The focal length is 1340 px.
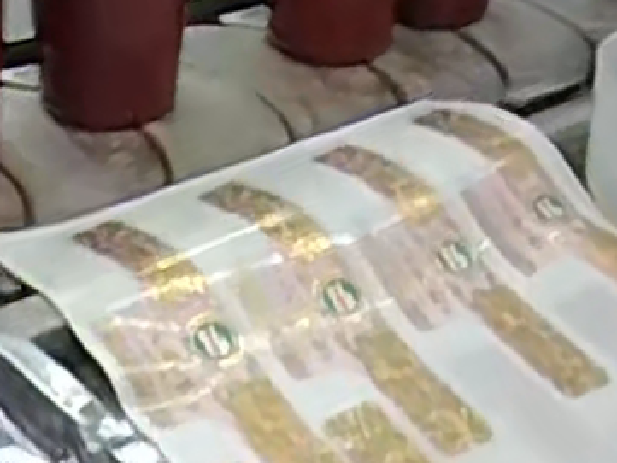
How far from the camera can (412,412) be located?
1.859ft

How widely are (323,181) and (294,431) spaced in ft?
0.487

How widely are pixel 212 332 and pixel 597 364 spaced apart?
0.171m

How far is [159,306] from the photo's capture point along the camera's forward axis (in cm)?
57.1

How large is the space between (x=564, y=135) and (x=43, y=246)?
0.305 m

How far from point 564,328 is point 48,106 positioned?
0.297 meters

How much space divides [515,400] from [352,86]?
0.819 feet

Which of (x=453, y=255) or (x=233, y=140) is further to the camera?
(x=233, y=140)

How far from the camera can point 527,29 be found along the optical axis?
0.842 metres

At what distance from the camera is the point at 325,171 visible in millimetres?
660

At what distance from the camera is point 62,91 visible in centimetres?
70.4

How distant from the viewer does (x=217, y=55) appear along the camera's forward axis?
2.568ft

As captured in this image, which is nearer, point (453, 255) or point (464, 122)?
point (453, 255)

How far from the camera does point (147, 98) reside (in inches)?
27.95

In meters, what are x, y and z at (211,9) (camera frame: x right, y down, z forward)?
(-0.061, -0.138, 0.825)

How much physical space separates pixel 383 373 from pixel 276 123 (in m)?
0.194

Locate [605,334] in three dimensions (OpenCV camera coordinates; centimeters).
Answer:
(13.4, 4.6, 61.0)

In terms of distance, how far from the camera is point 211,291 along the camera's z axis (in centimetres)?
58.3

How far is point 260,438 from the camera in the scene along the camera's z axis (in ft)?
1.774

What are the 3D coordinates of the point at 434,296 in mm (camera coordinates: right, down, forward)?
(58, 30, 623)
